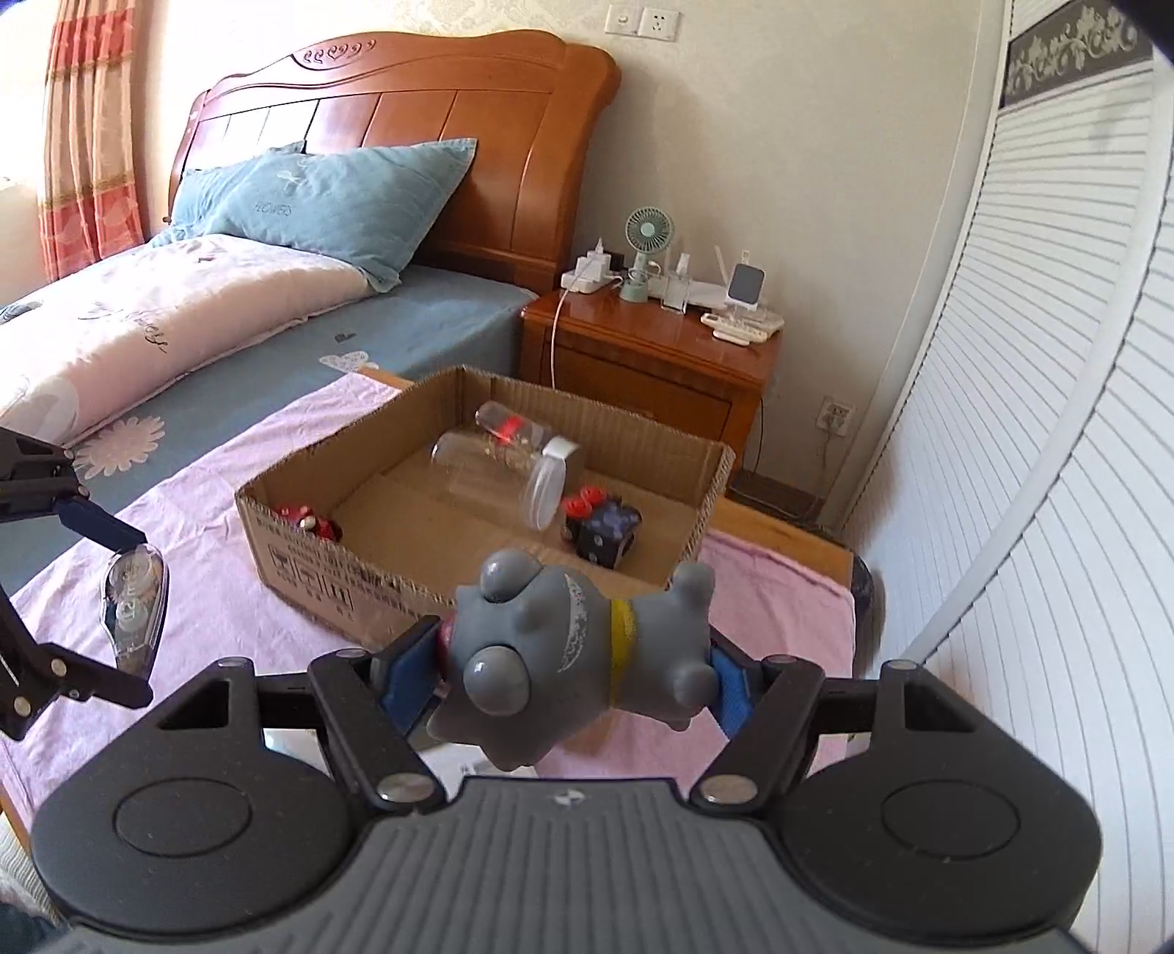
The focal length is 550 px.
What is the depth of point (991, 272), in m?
0.662
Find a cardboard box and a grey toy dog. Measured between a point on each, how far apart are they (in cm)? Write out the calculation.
Cardboard box: pixel (413, 541), depth ≈ 36.2 cm
Grey toy dog: pixel (540, 654), depth ≈ 10.7 cm
Gap in the image plane ≈ 10.0 cm
Depth gap = 36.2 - 10.7 = 25.5 cm
Distance = √(gap in the image plane² + depth gap²) = √(10.0² + 25.5²) = 27.4 cm
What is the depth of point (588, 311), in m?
1.003
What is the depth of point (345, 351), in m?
0.803
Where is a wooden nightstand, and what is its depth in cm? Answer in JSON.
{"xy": [654, 362], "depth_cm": 93.7}
